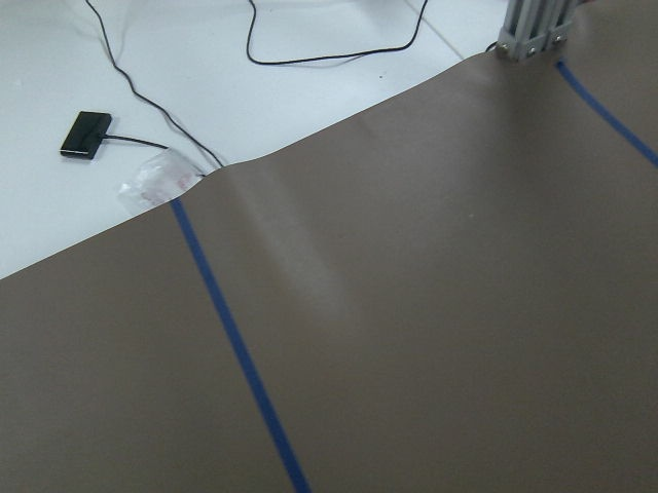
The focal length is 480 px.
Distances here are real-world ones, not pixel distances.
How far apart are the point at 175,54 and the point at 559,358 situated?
0.640 meters

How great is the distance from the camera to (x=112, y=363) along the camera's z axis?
1.286ft

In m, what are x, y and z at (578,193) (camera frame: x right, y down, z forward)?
(0.215, -0.047, 0.411)

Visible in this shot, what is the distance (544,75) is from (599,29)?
89 millimetres

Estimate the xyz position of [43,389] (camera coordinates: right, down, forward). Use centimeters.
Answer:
(-23.3, 11.6, 38.9)

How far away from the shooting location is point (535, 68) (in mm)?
478

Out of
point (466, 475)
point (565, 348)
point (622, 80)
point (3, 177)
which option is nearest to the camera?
point (466, 475)

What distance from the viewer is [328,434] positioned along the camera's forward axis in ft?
1.144

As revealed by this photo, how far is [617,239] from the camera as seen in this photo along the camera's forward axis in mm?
389

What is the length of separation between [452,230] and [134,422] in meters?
0.301

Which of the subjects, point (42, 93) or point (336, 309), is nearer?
point (336, 309)

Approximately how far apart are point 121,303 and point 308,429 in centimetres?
19.7

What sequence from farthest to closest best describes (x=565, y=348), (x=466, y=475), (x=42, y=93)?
(x=42, y=93) → (x=565, y=348) → (x=466, y=475)

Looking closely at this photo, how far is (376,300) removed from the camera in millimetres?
390

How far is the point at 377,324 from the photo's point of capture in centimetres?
38.1

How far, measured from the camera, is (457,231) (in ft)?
1.342

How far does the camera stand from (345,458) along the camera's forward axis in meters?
0.340

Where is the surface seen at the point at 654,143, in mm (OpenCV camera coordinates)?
(291, -94, 425)

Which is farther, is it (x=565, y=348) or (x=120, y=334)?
(x=120, y=334)

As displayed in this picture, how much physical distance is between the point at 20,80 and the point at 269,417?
664 mm

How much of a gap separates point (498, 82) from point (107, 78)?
541mm

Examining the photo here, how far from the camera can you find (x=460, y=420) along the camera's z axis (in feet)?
1.124
